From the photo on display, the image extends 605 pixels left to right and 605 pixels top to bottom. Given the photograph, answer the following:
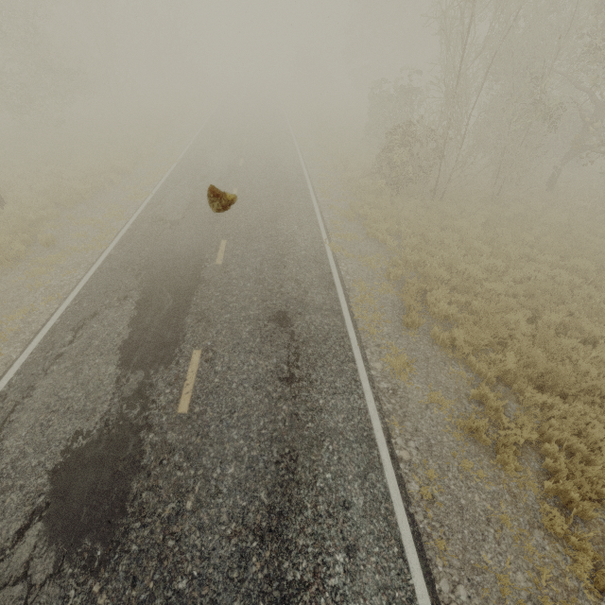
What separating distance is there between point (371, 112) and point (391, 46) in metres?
16.8

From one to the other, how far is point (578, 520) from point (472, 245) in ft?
28.5

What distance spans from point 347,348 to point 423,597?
14.1 ft

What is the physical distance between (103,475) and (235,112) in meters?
33.3

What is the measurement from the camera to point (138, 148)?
1859 centimetres

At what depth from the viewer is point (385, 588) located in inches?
157

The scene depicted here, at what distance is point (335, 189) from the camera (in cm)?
1577

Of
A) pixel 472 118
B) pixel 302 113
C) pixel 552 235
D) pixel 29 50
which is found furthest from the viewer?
pixel 472 118

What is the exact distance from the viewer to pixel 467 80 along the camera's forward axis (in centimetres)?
1199

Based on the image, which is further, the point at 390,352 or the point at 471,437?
the point at 390,352

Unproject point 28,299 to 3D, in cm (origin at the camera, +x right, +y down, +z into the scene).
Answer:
(-730, -9, 807)

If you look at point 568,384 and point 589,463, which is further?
point 568,384

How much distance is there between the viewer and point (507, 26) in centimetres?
1048

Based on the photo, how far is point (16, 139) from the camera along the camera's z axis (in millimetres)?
17828

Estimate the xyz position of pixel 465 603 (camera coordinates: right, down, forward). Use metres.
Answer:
(2.18, 4.03, 4.05)

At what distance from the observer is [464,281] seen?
943 centimetres

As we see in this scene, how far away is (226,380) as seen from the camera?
6172 millimetres

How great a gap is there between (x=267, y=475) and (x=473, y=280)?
8.05 m

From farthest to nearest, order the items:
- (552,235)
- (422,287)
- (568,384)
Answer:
1. (552,235)
2. (422,287)
3. (568,384)

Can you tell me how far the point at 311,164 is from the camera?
1895 cm

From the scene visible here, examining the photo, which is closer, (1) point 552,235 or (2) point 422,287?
(2) point 422,287

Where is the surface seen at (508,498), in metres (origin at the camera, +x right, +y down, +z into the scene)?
(3.45, 3.29, 5.07)

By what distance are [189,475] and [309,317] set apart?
4354 mm
